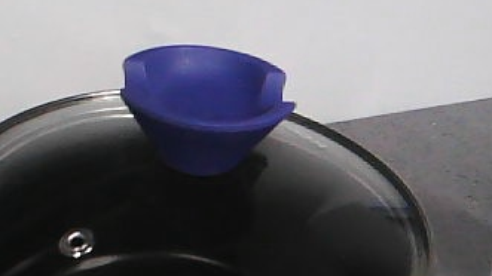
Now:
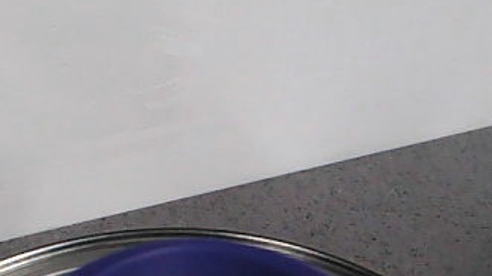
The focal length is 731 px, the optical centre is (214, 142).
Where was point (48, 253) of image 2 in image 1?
[100, 100]
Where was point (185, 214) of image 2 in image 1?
hidden
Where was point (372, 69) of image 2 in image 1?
[306, 56]
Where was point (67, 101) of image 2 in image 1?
[80, 62]
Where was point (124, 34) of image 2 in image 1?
[124, 14]
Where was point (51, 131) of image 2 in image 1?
[66, 84]
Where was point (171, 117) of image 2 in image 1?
hidden
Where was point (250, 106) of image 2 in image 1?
hidden
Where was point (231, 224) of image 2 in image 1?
hidden
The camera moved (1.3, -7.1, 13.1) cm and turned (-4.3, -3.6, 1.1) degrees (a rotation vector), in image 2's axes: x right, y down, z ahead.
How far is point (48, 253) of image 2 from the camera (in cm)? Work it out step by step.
In image 1: (100, 100)
Lens distortion: small
With the camera's turn undone = (100, 100) rotated by (4.3, 3.6, -1.1) degrees = (145, 47)
Parallax in y = 47 - 253 = -206 px
Pixels from centre = 47 - 142 = -95 px
Depth = (focal length * move down - pixels from centre * move ahead) / parallax = (731 * (-7.1) - (-95) * 13.1) / (-206) = (-5190.1 - (-1244.5)) / (-206) = -3945.6 / (-206) = 19.2 cm
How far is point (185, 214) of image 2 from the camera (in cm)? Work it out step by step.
In image 1: hidden, so can't triangulate
Depth by eye ≈ 43.2 cm
